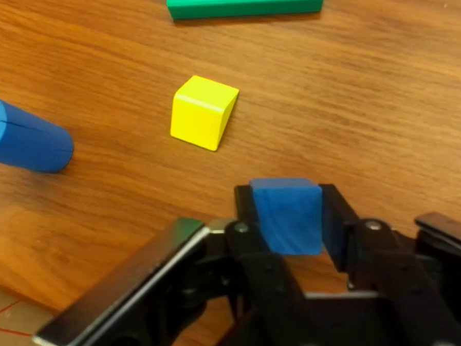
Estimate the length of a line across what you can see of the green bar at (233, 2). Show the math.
Actual size ≈ 9.0 cm
Opposite edges: (166, 2), (323, 2)
Size in pixels = 323 − 166 = 157 px
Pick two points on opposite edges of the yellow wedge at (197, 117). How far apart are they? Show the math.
Actual size ≈ 3.8 cm
Opposite edges: (189, 142), (211, 80)
Size in pixels = √((211 − 189)² + (142 − 80)²) = 66 px
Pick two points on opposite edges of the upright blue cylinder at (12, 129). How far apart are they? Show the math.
Actual size ≈ 2.8 cm
Opposite edges: (5, 164), (17, 108)
Size in pixels = √((17 − 5)² + (164 − 108)²) = 57 px
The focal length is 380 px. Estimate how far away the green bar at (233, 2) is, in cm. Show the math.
Distance from the camera = focal length × actual size ÷ size in pixels = 380 × 9.0 ÷ 157 = 21.8 cm
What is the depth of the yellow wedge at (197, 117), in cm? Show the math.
Distance from the camera = focal length × actual size ÷ size in pixels = 380 × 3.8 ÷ 66 = 21.9 cm
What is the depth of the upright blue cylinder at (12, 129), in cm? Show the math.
Distance from the camera = focal length × actual size ÷ size in pixels = 380 × 2.8 ÷ 57 = 18.7 cm
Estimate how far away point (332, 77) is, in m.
0.215
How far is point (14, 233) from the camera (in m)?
0.227
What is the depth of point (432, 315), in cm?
8.0
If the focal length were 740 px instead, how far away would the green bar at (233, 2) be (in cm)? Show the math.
Distance from the camera = focal length × actual size ÷ size in pixels = 740 × 9.0 ÷ 157 = 42.4 cm
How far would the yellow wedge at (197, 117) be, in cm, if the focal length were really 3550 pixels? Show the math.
Distance from the camera = focal length × actual size ÷ size in pixels = 3550 × 3.8 ÷ 66 = 204.4 cm
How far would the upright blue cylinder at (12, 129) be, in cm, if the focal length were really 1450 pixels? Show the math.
Distance from the camera = focal length × actual size ÷ size in pixels = 1450 × 2.8 ÷ 57 = 71.2 cm
